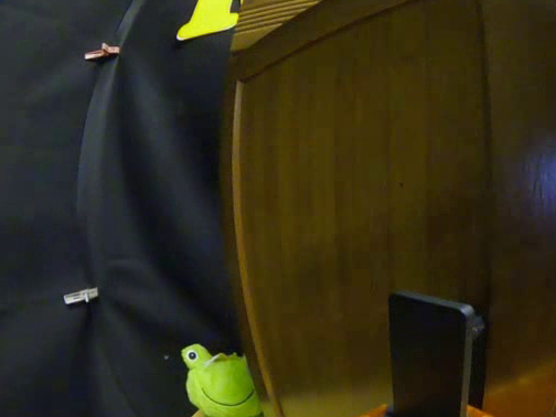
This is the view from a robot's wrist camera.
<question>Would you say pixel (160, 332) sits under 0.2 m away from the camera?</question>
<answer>Yes.</answer>
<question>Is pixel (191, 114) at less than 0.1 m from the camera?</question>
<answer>No.</answer>
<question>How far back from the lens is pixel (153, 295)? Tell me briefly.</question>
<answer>Close to 0.172 m.</answer>
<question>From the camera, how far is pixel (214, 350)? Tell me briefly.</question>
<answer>0.170 m.</answer>
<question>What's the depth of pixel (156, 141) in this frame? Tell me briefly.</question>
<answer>0.168 m.</answer>
